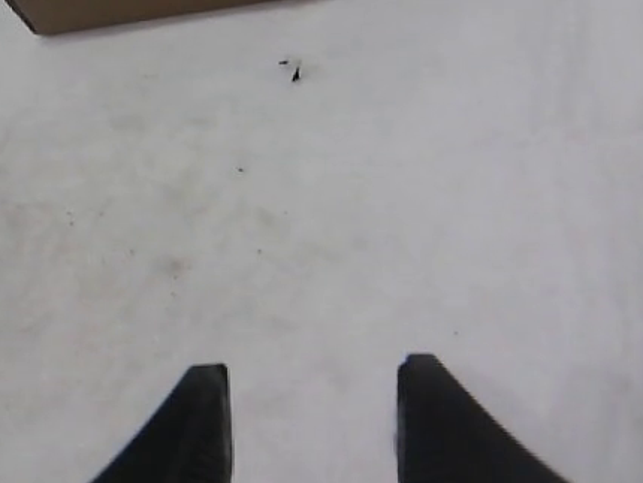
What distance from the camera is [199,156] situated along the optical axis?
27.7 cm

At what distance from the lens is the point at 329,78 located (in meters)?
0.28

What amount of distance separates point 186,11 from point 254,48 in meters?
0.04

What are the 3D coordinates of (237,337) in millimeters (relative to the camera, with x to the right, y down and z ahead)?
(-26, 30, 228)

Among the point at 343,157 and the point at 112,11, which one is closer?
the point at 343,157

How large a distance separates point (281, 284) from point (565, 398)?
0.09m

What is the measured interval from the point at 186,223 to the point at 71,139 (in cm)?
7.9

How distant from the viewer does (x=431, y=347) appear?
209 mm

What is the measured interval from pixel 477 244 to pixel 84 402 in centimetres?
13.1

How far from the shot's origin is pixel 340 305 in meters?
0.23

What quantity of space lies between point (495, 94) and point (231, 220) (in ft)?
0.34

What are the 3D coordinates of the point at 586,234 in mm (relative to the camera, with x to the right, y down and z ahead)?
(77, -2, 216)

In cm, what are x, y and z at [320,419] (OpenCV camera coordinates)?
(0.0, 5.0, 20.6)

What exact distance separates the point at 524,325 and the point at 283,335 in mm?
71

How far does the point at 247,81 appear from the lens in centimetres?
29.4

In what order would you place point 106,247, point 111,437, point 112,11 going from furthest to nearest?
point 112,11 → point 106,247 → point 111,437

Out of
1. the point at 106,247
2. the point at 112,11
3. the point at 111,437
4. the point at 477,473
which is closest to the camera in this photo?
the point at 477,473

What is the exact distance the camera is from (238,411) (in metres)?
0.21

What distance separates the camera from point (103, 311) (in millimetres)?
247

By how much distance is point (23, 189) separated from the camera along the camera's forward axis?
11.55 inches

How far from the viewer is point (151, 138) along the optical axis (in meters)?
0.29

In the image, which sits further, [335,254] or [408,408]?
[335,254]

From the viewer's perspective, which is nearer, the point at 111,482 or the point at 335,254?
the point at 111,482
